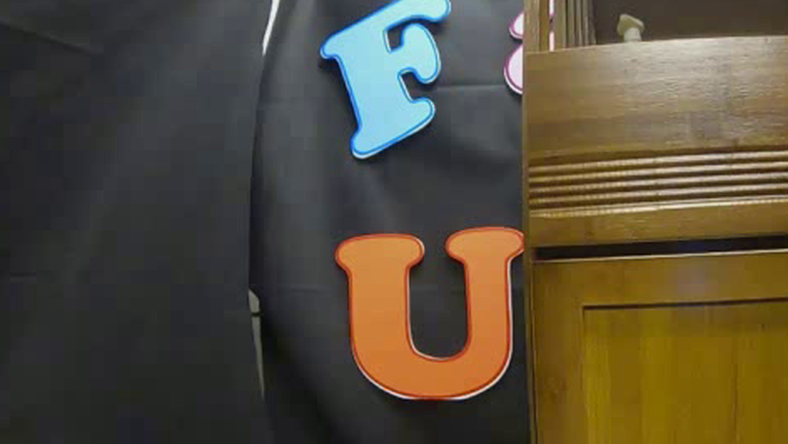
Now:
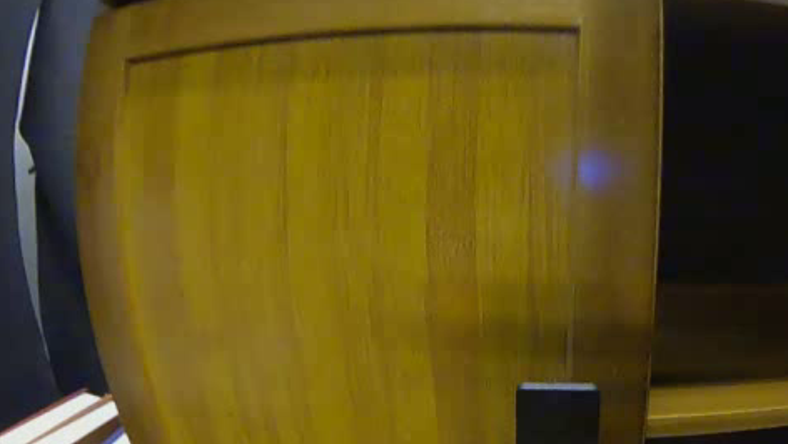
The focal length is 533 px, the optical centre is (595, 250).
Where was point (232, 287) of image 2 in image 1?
out of view
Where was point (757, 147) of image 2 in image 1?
out of view
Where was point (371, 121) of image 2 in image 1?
out of view
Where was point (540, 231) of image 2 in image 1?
out of view
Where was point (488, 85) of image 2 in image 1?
out of view
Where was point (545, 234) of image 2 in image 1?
out of view
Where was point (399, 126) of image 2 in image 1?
out of view
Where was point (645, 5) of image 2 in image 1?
out of view
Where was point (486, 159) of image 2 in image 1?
out of view
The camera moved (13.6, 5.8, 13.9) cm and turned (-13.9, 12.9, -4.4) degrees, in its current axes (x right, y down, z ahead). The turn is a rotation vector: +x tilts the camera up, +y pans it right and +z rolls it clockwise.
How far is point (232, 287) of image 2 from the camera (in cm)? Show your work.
Same point in image 1: out of view, so can't triangulate
Depth: about 19.9 cm
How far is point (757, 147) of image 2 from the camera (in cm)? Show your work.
Same point in image 1: out of view, so can't triangulate
Depth: about 53.2 cm
